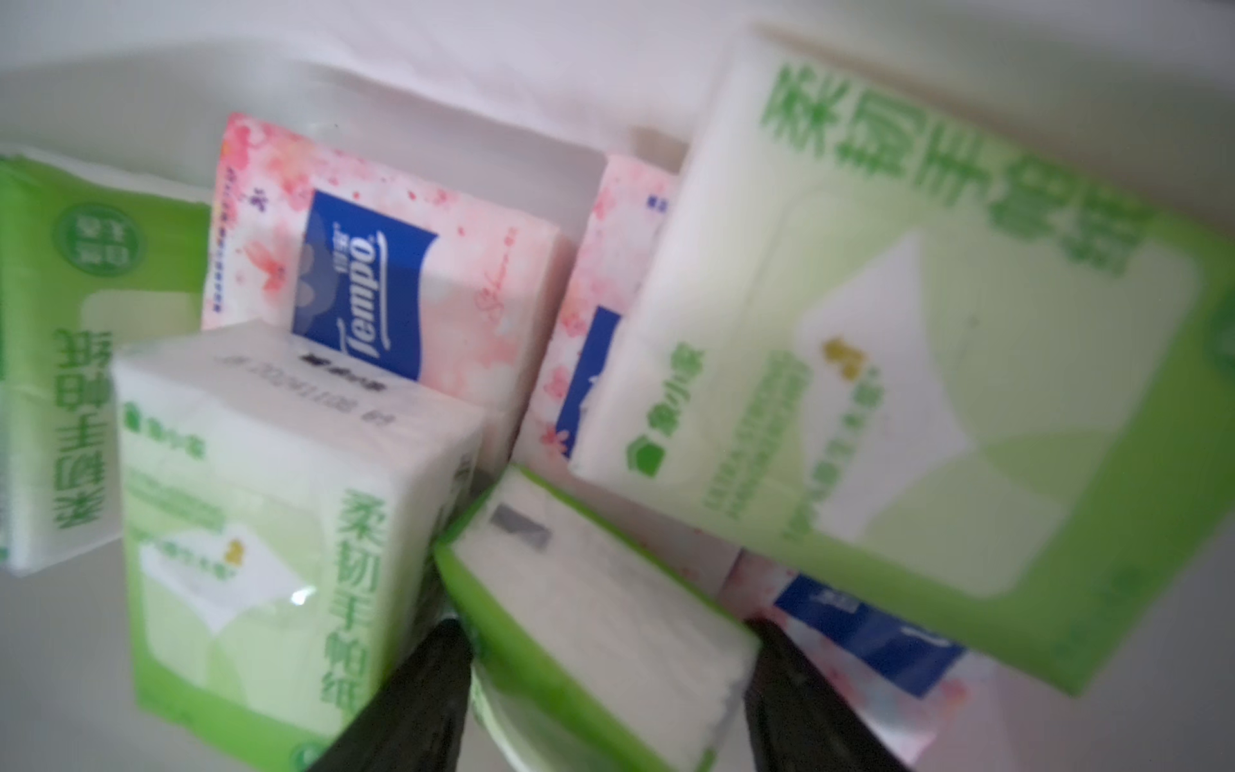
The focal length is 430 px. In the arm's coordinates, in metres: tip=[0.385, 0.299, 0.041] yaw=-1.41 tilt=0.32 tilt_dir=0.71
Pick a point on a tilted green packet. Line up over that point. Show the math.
Tilted green packet: pixel (587, 596)
Spot straight below the gripper: (605, 635)
Gap right in the image ≈ 0.000 m
Gap up in the image ≈ 0.020 m
Image right, in the arm's axes = (cos(yaw), sin(yaw)) = (cos(-1.41), sin(-1.41)) = (0.160, -0.987)
Image up, in the arm's axes = (-sin(yaw), cos(yaw)) = (0.987, 0.160)
Move = gap right × image right + gap up × image up = 0.000 × (0.160, -0.987) + 0.020 × (0.987, 0.160) = (0.020, 0.003) m
New position = tip + move = (0.385, 0.299) + (0.020, 0.003) = (0.405, 0.302) m
Length of the move = √(0.020² + 0.003²) = 0.02022 m
Lined up already (within 0.02 m)? 0.02022 ≥ 0.02, so no
